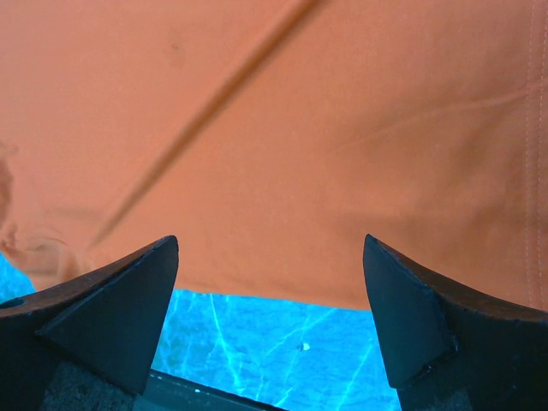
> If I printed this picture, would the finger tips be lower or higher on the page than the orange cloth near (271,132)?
Lower.
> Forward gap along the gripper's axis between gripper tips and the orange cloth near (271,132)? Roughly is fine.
5in.
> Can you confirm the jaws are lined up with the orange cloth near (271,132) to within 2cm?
No.
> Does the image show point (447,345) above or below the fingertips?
Below.
